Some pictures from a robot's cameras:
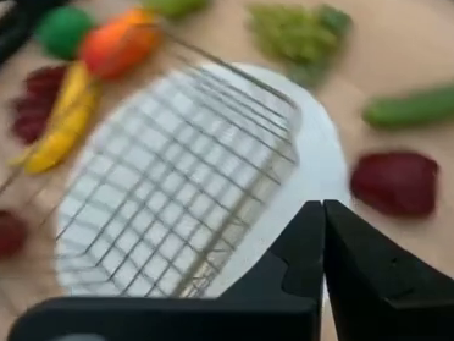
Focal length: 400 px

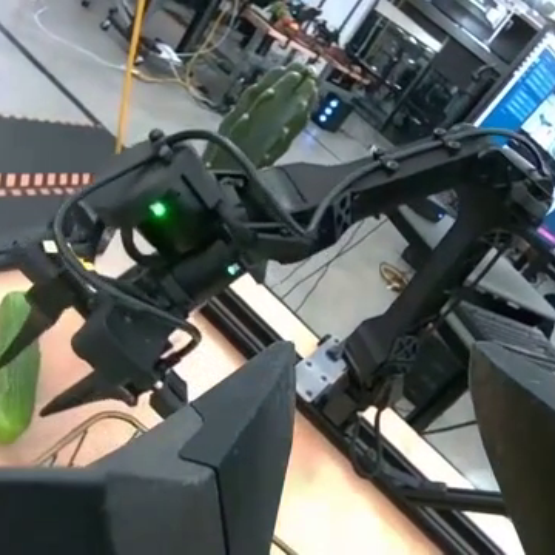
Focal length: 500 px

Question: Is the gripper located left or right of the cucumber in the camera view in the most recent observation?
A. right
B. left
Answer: A

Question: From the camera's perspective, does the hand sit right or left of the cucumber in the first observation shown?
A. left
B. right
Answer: A

